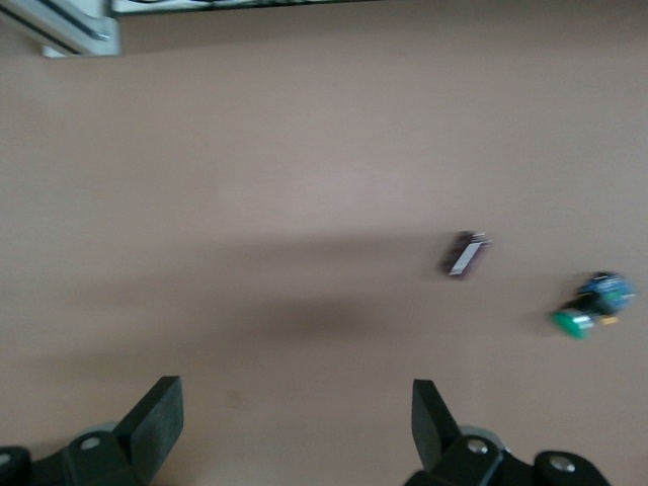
* **lens-to-spot at pixel (533, 373) distance:** 18.1 in
* **depth to the dark little cylinder at pixel (465, 253):** 16.9 in
* **depth to the green-capped button at pixel (587, 307):** 16.9 in
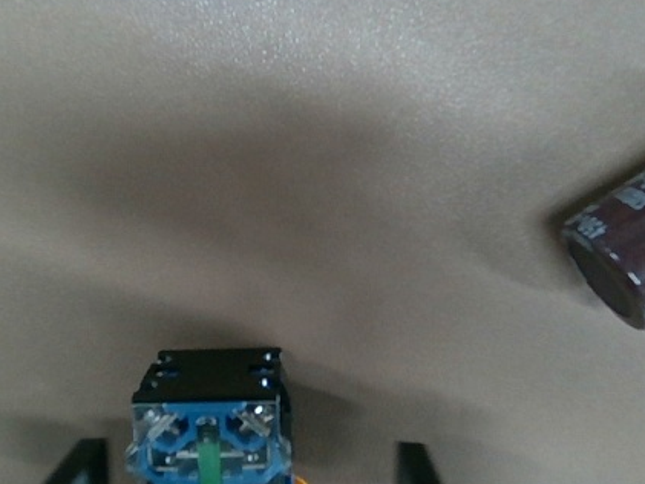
* **lens-to-red button at pixel (212, 467) distance:** 5.0 in
* **depth to the spot at pixel (149, 302):** 5.8 in
* **depth to the spot at pixel (556, 127):** 5.6 in
